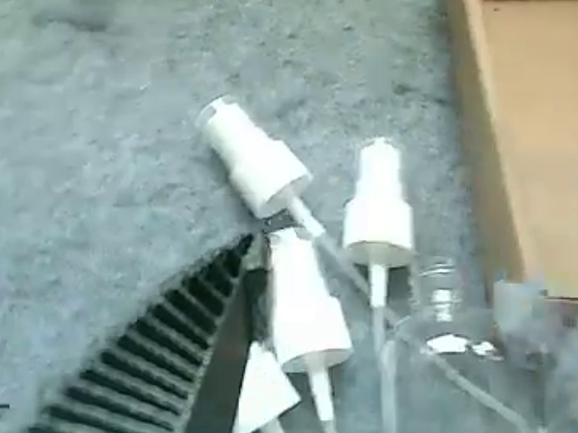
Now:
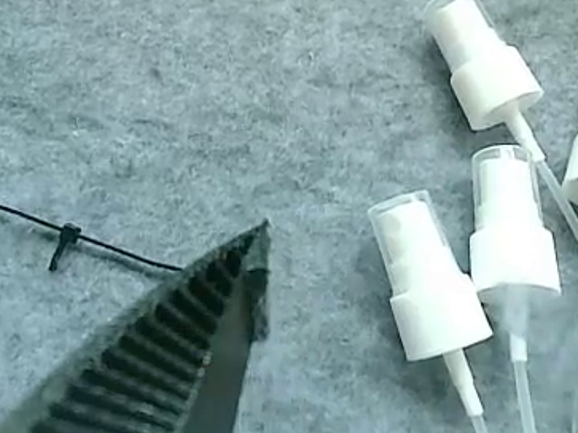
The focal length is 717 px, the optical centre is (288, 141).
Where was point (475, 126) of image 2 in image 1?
[260, 215]
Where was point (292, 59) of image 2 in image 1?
[93, 188]
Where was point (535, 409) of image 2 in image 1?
out of view
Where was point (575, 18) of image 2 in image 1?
[335, 101]
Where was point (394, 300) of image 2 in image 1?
hidden
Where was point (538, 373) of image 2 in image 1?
[350, 420]
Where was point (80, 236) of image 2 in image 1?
out of view
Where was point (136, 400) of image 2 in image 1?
on the gripper
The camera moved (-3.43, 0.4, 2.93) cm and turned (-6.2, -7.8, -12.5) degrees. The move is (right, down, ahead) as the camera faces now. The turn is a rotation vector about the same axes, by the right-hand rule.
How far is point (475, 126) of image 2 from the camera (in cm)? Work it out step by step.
In image 1: (260, 215)
Lens distortion: small
Without the rotation = (260, 215) rotated by (6.2, 7.8, 12.5) degrees = (350, 141)
Shift in x = 350 − 475 = -125 px
Pixels from centre = 350 − 288 = 62 px
Depth = (focal length × move right − pixels from centre × move ahead) / shift = (717 × (-3.43) − 62 × 2.93) / (-125) = (-2459.31 − 181.66) / (-125) = -2640.97 / (-125) = 21.1 cm
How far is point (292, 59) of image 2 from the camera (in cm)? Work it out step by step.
In image 1: (93, 188)
Lens distortion: small
Without the rotation = (93, 188) rotated by (6.2, 7.8, 12.5) degrees = (197, 79)
Shift in x = 197 − 292 = -95 px
Pixels from centre = 197 − 288 = -91 px
Depth = (focal length × move right − pixels from centre × move ahead) / shift = (717 × (-3.43) − (-91) × 2.93) / (-95) = (-2459.31 − (-266.63)) / (-95) = -2192.68 / (-95) = 23.1 cm
